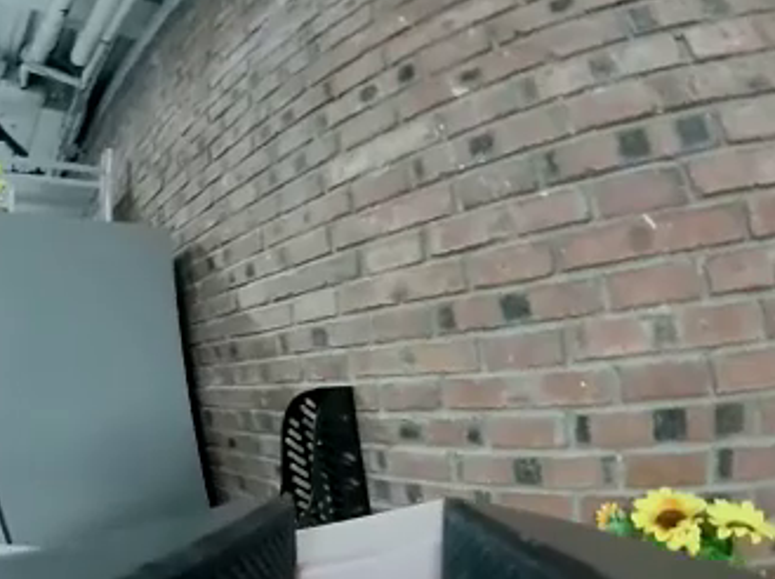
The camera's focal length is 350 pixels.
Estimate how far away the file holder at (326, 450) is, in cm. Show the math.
Physical size ≈ 14.3 cm
Opposite edges: (282, 461), (361, 449)
Size in pixels = √((361 - 282)² + (461 - 449)²) = 80 px
Depth = focal length × physical size / size in pixels = 350 × 14.3 / 80 = 62.6 cm
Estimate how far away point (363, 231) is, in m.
0.593
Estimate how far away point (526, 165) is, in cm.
43.3
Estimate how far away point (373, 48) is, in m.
0.545
